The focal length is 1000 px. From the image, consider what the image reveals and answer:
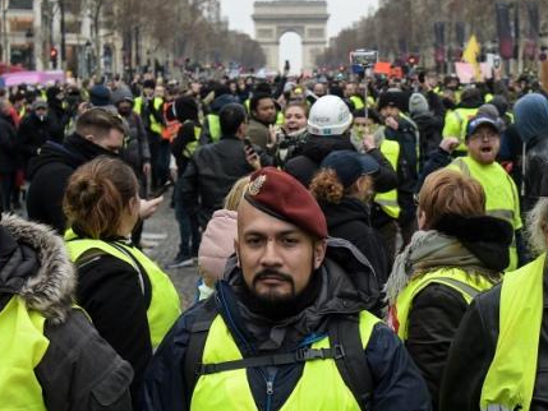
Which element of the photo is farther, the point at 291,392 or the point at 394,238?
the point at 394,238

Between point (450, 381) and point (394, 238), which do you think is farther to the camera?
point (394, 238)

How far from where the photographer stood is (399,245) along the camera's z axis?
11434 mm

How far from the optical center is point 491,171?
6.69 meters

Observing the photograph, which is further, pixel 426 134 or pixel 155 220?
pixel 155 220

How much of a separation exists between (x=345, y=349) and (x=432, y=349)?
3.35 feet

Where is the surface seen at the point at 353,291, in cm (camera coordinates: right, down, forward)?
(21, 23, 269)

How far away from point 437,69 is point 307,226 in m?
61.0

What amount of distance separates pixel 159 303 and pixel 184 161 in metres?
9.98

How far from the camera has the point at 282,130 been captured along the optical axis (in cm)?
985

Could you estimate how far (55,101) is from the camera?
12.9 meters

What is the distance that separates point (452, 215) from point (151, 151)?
45.5 ft

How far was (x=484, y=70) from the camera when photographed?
30.0 meters

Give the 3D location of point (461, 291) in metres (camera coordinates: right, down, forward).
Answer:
(0.66, 0.30, 3.56)

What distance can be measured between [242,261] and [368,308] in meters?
0.37

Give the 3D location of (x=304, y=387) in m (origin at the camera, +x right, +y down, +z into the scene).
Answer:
(0.08, 0.46, 2.54)

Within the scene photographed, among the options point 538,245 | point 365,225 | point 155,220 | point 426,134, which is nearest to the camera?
point 538,245

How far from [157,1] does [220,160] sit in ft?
229

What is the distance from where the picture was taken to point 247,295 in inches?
105

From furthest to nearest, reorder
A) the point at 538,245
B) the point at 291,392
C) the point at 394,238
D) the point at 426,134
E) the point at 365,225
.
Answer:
the point at 426,134 → the point at 394,238 → the point at 365,225 → the point at 538,245 → the point at 291,392

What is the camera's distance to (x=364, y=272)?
9.07 ft

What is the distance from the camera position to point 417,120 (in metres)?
12.1

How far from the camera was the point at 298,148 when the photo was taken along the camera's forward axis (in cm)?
681
